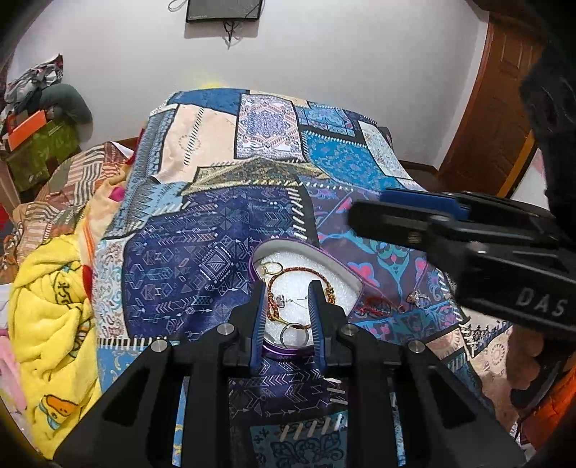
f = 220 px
> Distance to the spot at [342, 169] exceeds distance to the patchwork blanket at [222, 252] by how much? Tell me briefly.
I'd say 0.313 m.
> the depth at the spot at [132, 131]? Tell me briefly.
1.065 m.
> Estimate the true distance between the patchwork blanket at [222, 252] and the spot at [262, 289]. Tell me briefly.
Around 0.096 m, point to point.
> distance from camera to the spot at [343, 389]? Tell me briefly.
Approximately 0.139 m.
> Please report the distance between the lens and the spot at [311, 221]. Tell me briefly.
Estimated at 0.250 m.
> Please report the distance between the lens and the spot at [262, 289]. Tell me briefly.
Somewhere near 0.114 m.
